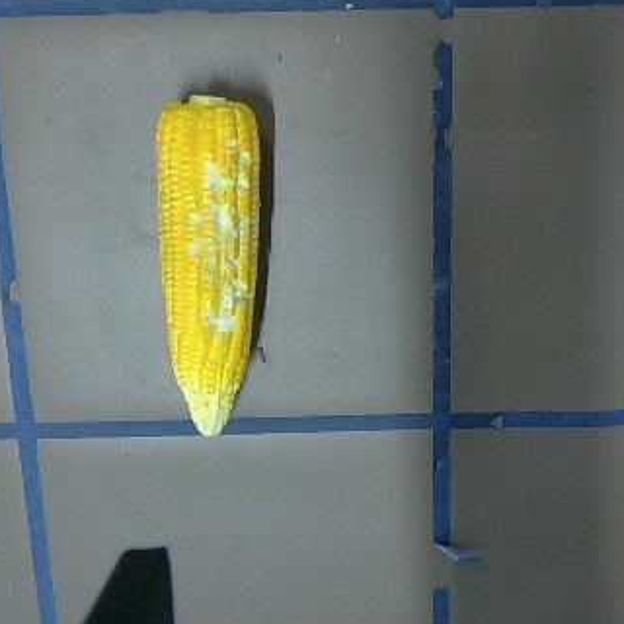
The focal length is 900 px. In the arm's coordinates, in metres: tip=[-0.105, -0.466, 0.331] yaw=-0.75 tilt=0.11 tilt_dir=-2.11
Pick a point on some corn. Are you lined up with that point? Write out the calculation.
Corn: at (205, 135)
Spot straight below the gripper: (382, 213)
Offset right in the picture: about -0.085 m
Offset up in the picture: about 0.049 m
Picture right, in the arm's axes = (cos(yaw), sin(yaw)) = (cos(-0.75), sin(-0.75)) = (0.732, -0.682)
Picture up, in the arm's axes = (-sin(yaw), cos(yaw)) = (0.682, 0.732)
Move = offset right * picture right + offset up * picture up = -0.085 * (0.732, -0.682) + 0.049 * (0.682, 0.732) = (-0.029, 0.094) m
Goal = tip + move = (-0.105, -0.466) + (-0.029, 0.094) = (-0.134, -0.372) m
Distance to move = sqrt((-0.029)^2 + 0.094^2) = 0.098 m
Lined up (within 0.02 m)? 0.098 >= 0.02, so no
